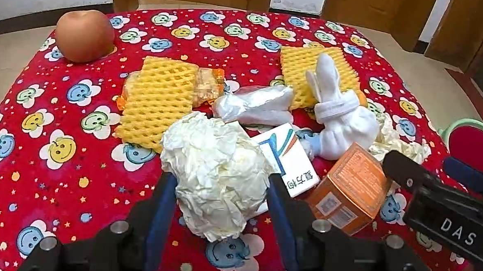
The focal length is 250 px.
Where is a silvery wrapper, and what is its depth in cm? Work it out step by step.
Position in the image: (251, 106)
Opposite edges: (251, 87), (254, 125)
Apparent span = √((254 - 251)² + (125 - 87)²) = 38 px
True span ≈ 3.3 cm
Distance from the camera = focal length × true span / apparent span = 250 × 3.3 / 38 = 21.7 cm
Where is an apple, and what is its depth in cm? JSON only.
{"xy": [85, 36], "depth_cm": 25.0}
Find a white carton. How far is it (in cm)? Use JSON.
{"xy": [288, 159], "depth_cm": 16.6}
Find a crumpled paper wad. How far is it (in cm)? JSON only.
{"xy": [214, 175], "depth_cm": 10.6}
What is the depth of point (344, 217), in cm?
13.9
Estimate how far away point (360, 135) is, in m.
0.18
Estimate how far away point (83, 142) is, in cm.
19.5
